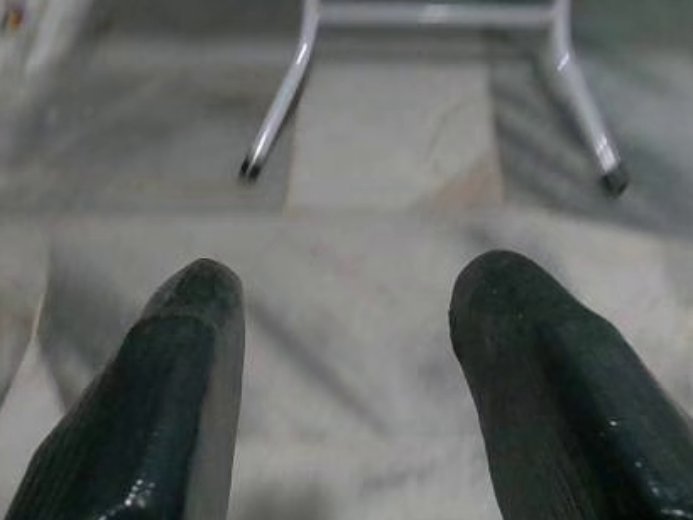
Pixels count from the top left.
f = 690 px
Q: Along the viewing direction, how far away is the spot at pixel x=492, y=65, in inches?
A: About 41.8 in.
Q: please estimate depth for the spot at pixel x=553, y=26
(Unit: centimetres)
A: About 91.4 cm.
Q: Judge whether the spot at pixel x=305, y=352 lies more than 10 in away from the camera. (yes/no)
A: Yes.
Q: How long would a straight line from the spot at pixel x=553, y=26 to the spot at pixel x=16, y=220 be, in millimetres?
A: About 783 mm.
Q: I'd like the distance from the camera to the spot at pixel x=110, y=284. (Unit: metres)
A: About 0.870 m.
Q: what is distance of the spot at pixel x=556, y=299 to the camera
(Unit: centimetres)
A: About 8.0 cm.
